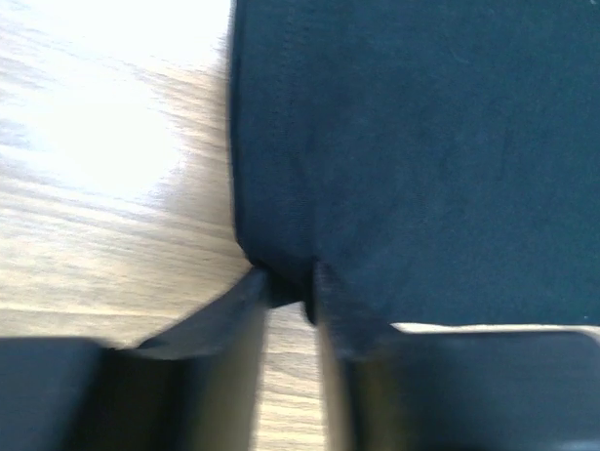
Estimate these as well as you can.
What depth would a depth sensor at the camera report for the spot at pixel x=228, y=18 (centimeters)? No need to be exact. Answer: 12
Looking at this photo, what's the depth of the spot at pixel x=531, y=190 (centimeters)? No need to be exact. Answer: 15
I need to know if the spot at pixel x=214, y=421 is closer than 8.4 centimetres to the camera. Answer: Yes
Need depth of the spot at pixel x=211, y=266 from the camera. Measure in centimeters. No need to be exact. Answer: 15
distance camera the spot at pixel x=590, y=55
Measure in centimeters. No need to be exact. Answer: 14
What's the camera's distance to the spot at pixel x=130, y=237 (centimeters)? No need to be exact. Answer: 14
Tell me the distance from the viewpoint to the spot at pixel x=456, y=133. Measure in centimeters. No need to be exact. Answer: 14
